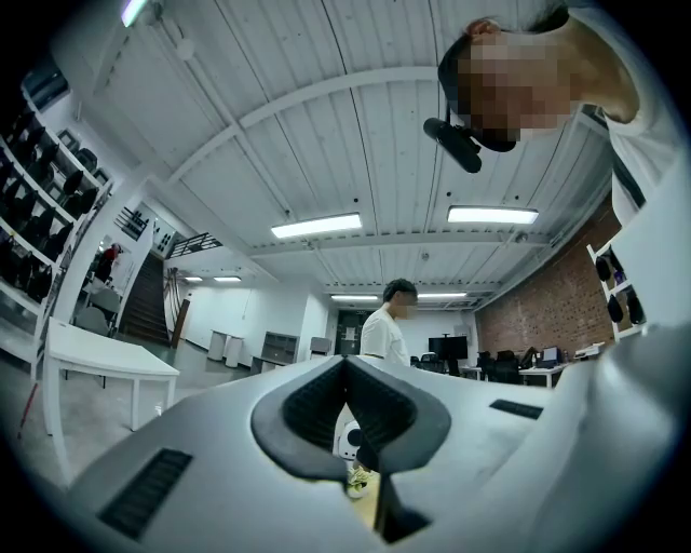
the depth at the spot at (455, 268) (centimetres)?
320
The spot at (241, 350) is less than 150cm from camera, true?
no
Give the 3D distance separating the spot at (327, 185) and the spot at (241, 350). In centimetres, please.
431
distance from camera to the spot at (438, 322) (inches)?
187
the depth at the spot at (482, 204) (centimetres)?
172
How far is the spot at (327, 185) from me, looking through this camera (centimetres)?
187
